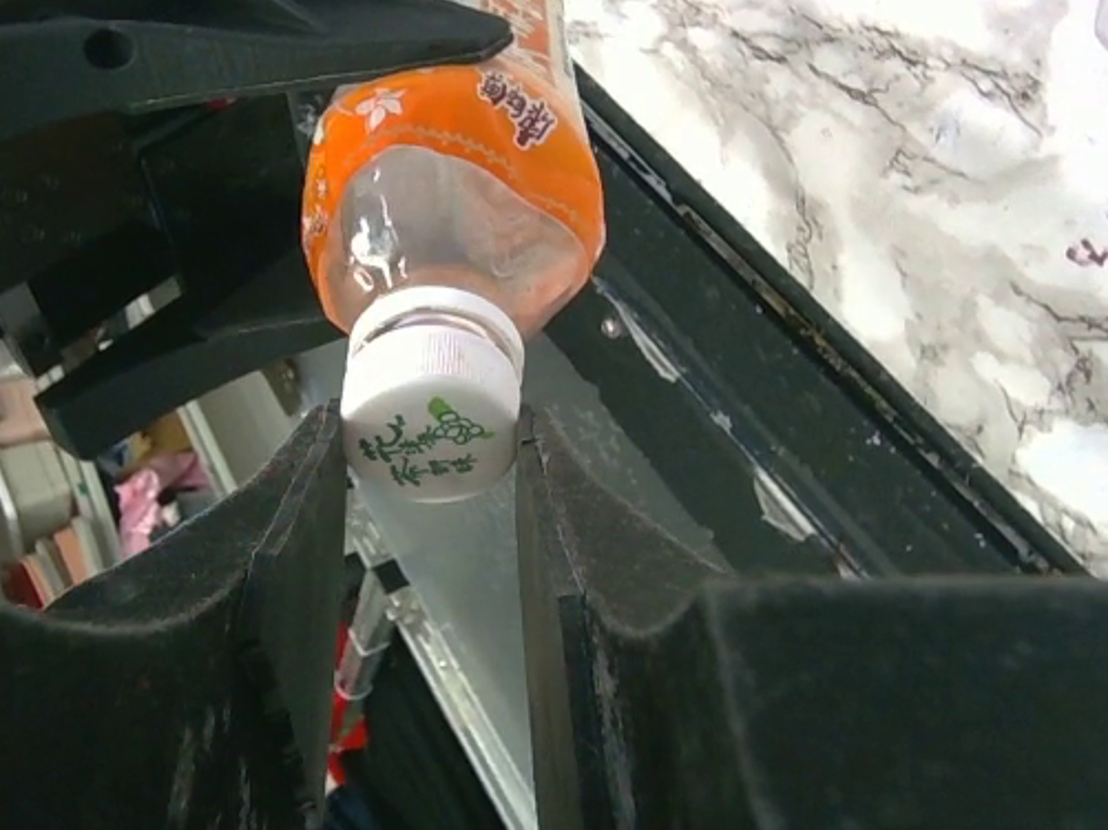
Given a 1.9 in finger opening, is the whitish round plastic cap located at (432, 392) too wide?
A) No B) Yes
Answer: A) No
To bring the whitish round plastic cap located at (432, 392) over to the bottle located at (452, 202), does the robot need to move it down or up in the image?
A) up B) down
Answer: A) up
